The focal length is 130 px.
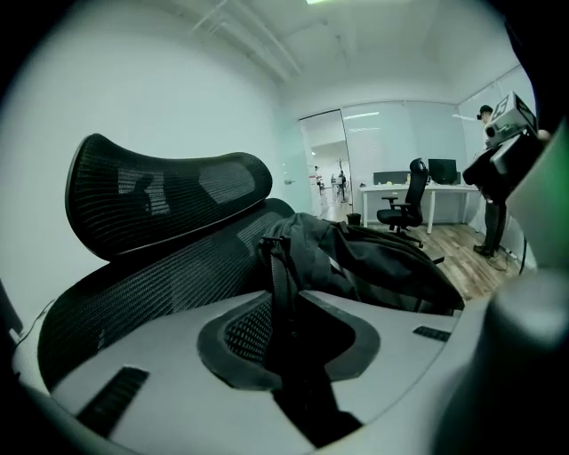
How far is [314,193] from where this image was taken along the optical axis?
3.525 m

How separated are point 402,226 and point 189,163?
2184 mm

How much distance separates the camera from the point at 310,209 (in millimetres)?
3285

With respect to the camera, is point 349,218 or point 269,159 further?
point 349,218

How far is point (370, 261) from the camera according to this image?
19.4 cm

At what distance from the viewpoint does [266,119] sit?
2006 millimetres

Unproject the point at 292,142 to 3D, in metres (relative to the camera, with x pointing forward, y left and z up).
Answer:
(2.597, -0.164, 1.810)

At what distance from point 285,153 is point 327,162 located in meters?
1.629

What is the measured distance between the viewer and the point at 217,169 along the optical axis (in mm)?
239

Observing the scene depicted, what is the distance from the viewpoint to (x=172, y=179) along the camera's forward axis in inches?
5.96

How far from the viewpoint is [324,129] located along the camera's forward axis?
272.4 centimetres

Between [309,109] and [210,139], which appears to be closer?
[210,139]

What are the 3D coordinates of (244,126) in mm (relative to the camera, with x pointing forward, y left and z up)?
(1557, 557, 1386)

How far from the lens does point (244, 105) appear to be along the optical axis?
1.516 metres

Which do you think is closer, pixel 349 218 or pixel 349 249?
pixel 349 249

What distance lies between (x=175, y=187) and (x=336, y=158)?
4.069 m

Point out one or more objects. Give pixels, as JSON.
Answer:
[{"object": "narrow black strap", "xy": [277, 271]}]

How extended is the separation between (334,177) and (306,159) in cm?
136.7
